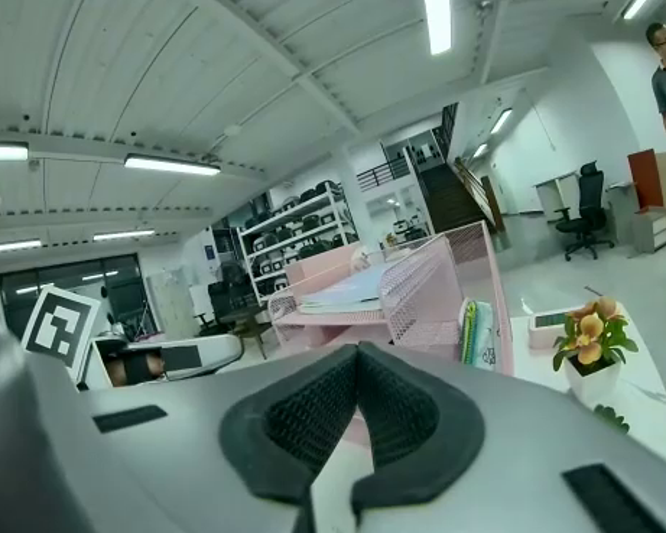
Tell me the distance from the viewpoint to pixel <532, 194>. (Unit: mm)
Depth: 2974 mm.
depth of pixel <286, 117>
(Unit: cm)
It's 241.2 cm away.
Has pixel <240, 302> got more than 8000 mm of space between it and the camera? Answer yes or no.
no
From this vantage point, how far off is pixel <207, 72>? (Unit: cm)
I'd say 137.3 cm.
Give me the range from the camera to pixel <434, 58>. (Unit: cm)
Its depth is about 168.0 cm.
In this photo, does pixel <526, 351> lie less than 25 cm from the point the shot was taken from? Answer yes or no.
no
